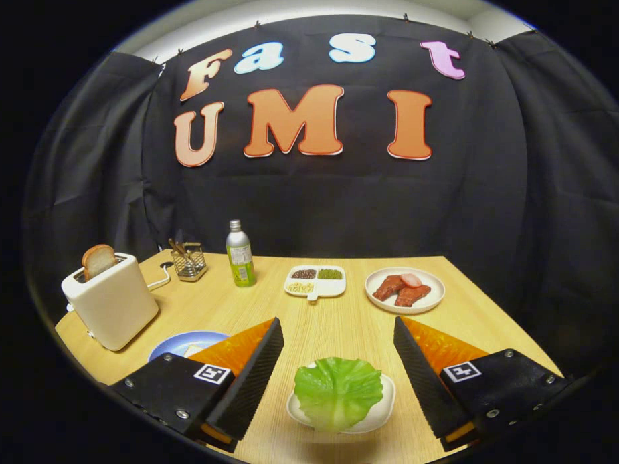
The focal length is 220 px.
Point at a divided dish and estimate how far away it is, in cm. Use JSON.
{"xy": [314, 281], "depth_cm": 55.7}
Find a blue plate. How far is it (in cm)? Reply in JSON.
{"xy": [177, 345], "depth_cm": 25.0}
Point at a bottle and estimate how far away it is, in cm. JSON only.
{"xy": [239, 253], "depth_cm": 50.1}
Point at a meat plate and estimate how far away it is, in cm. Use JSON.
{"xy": [404, 290], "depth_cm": 49.3}
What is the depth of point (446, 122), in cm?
63.0
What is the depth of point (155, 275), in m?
0.513
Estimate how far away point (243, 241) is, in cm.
50.7
